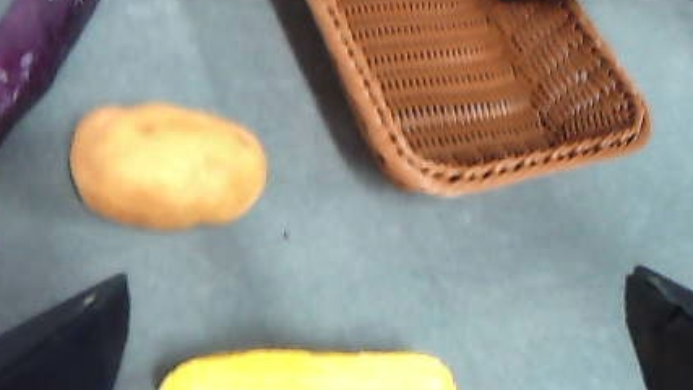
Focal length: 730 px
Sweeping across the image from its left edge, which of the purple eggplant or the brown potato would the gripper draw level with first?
the purple eggplant
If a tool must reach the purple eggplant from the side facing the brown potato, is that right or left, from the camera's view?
right
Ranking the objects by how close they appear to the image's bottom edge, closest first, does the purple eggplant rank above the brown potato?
no
